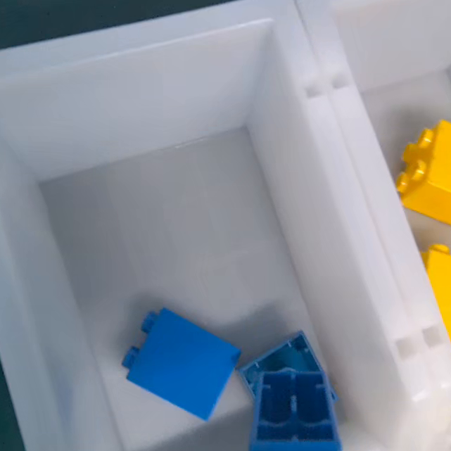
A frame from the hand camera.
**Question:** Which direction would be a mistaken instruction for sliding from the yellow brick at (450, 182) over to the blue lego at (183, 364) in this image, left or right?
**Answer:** Right

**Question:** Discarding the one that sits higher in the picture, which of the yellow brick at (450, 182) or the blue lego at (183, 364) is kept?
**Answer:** The blue lego

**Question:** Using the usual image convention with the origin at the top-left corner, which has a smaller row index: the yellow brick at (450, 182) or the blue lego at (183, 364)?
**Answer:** The yellow brick

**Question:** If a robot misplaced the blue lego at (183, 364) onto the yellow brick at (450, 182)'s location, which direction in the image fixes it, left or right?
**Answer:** Left

